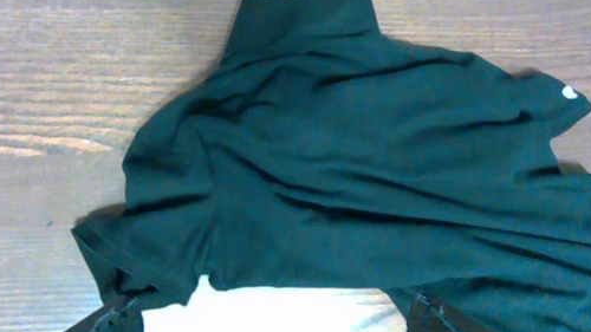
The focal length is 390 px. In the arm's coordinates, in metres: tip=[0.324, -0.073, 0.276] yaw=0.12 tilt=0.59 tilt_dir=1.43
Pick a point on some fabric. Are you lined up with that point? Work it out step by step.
Fabric: pixel (346, 168)
Spot straight below the gripper: (226, 244)
Error right in the picture ≈ 0.117 m
Error up in the picture ≈ 0.076 m
Picture right, in the arm's axes = (cos(yaw), sin(yaw)) = (cos(0.12), sin(0.12)) = (0.993, 0.120)
Picture up, in the arm's axes = (-sin(yaw), cos(yaw)) = (-0.120, 0.993)
Move = error right * picture right + error up * picture up = 0.117 * (0.993, 0.120) + 0.076 * (-0.120, 0.993) = (0.107, 0.090) m
Target = tip + move = (0.324, -0.073) + (0.107, 0.090) = (0.431, 0.017) m
Length of the move = sqrt(0.107^2 + 0.090^2) = 0.140 m
Lined up (within 0.02 m)? 0.140 >= 0.02, so no
